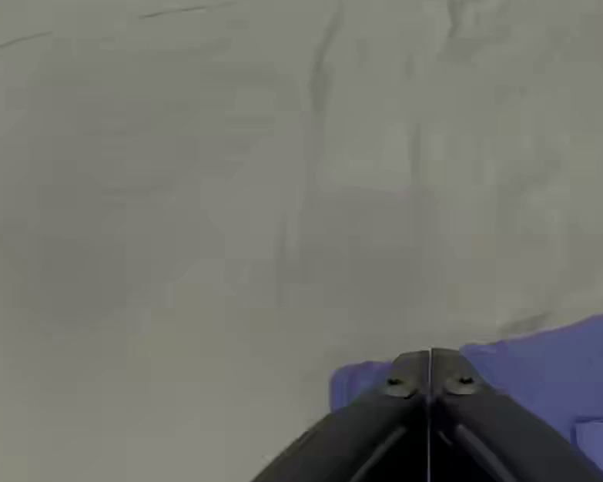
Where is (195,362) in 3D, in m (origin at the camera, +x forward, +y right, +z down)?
(0.281, -0.071, 0.079)

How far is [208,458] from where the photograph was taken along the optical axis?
0.815ft

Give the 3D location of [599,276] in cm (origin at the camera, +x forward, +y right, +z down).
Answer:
(25.1, 19.9, 3.2)

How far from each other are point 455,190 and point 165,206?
0.744ft

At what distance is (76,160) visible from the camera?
1.301ft

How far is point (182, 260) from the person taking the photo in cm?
32.0

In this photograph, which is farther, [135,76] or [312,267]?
[135,76]

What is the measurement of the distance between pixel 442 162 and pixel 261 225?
0.147m

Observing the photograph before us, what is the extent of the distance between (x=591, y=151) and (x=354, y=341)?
249 millimetres

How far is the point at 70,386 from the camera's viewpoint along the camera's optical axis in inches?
11.28

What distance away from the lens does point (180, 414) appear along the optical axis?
0.870 ft

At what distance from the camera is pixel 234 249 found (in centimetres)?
31.7

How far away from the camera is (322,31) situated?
43.9 centimetres

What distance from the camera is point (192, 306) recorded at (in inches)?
11.84

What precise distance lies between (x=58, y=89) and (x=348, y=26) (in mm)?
356

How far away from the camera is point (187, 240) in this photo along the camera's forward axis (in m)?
0.328

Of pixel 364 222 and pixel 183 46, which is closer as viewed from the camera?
pixel 364 222

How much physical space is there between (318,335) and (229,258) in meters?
0.086

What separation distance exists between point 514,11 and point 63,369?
565 millimetres

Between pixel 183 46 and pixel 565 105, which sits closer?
pixel 565 105

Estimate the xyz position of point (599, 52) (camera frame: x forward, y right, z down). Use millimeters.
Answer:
(360, 314, -198)
